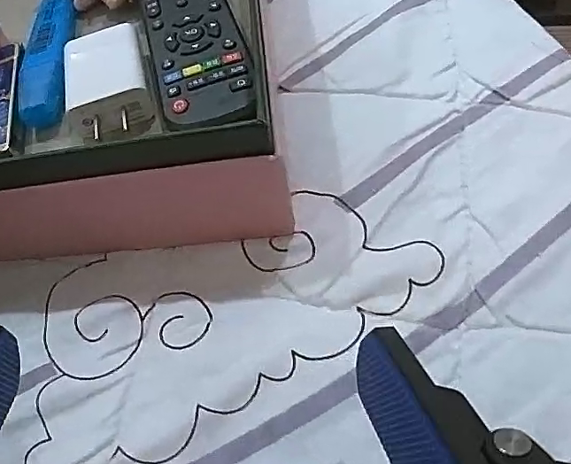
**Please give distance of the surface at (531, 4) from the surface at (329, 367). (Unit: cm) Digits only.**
94.1

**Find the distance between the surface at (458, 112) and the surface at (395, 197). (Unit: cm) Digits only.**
5.1

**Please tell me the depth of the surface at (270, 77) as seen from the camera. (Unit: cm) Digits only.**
17.6

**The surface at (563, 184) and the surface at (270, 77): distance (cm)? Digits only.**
12.2

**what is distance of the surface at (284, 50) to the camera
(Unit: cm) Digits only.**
24.9

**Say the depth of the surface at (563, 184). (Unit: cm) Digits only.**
19.7

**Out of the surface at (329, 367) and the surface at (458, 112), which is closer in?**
surface at (329, 367)

